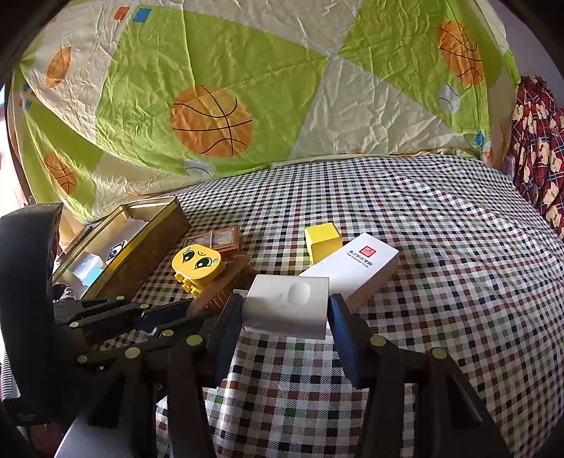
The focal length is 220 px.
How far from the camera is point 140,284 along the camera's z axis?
22.1 centimetres

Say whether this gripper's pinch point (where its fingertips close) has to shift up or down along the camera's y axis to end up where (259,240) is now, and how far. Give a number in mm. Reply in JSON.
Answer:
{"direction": "up", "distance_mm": 39}

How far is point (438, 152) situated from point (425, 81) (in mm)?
157

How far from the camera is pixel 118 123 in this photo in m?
0.304

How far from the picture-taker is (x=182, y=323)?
0.128 m

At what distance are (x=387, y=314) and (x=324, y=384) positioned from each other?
71 mm

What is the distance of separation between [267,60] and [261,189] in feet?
0.762

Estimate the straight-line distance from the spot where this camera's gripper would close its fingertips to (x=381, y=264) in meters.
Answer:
0.080

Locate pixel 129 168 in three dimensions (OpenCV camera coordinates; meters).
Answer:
(-0.370, -0.176, 0.399)

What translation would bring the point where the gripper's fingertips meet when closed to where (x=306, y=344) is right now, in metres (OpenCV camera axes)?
(0.014, 0.036, 0.013)

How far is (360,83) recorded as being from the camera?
0.288 metres

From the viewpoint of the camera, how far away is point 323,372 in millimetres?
124

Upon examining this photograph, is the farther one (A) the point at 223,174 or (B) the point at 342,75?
(A) the point at 223,174

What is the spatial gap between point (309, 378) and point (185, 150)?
0.428 meters

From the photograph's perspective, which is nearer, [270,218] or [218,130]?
[270,218]

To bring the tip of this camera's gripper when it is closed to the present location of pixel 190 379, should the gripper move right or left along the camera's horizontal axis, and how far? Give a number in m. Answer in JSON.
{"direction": "left", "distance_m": 0.031}

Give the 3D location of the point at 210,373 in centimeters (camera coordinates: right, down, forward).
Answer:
(-2.6, 4.6, 6.3)

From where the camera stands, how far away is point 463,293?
13.6 centimetres

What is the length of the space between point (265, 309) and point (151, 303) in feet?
0.533

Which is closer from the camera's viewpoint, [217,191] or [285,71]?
[285,71]

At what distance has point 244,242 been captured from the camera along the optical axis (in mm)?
252

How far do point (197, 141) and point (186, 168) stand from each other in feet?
0.264

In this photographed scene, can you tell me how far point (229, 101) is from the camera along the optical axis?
313 mm

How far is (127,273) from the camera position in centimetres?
20.3

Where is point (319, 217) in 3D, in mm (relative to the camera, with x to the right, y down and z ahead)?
(42, -31, 260)

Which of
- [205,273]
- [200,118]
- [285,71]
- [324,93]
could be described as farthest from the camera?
[200,118]

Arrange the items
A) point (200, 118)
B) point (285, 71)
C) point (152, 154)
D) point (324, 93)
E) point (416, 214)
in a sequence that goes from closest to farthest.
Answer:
1. point (416, 214)
2. point (285, 71)
3. point (324, 93)
4. point (200, 118)
5. point (152, 154)
